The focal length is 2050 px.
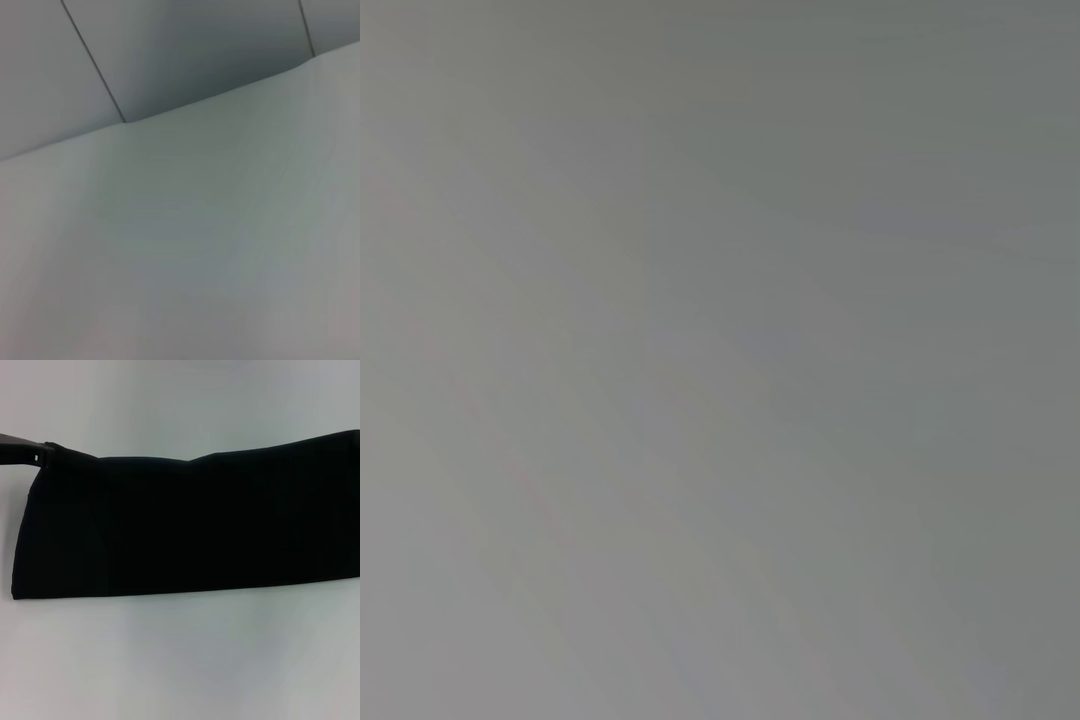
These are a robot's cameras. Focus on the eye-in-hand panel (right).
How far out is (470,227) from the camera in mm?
577

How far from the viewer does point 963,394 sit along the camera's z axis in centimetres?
50.7

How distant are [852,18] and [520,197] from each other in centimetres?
15.9

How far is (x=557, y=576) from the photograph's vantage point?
0.450m

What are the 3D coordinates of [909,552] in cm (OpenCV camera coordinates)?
(4.2, 4.3, 45.5)

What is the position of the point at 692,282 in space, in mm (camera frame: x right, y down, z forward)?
(-7, -21, 552)

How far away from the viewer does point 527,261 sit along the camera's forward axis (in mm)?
561

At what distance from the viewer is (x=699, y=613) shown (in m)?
0.438

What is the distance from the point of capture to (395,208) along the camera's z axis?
58.6 centimetres

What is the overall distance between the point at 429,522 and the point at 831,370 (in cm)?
11.1

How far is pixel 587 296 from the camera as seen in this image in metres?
0.547

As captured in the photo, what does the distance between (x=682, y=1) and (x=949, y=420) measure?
10.10 inches

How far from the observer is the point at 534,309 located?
1.776 ft

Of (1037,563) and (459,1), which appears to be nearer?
(1037,563)

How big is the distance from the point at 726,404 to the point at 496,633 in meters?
0.097

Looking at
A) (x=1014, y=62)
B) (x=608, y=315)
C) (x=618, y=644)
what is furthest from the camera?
(x=1014, y=62)

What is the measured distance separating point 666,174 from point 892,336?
10.7 cm

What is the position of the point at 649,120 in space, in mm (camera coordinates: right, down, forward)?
(-21, -72, 632)

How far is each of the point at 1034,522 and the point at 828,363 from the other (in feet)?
0.263

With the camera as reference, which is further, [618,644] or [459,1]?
[459,1]

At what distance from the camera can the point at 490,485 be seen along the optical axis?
1.567 feet

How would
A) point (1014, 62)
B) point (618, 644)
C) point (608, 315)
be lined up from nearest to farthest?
point (618, 644) < point (608, 315) < point (1014, 62)
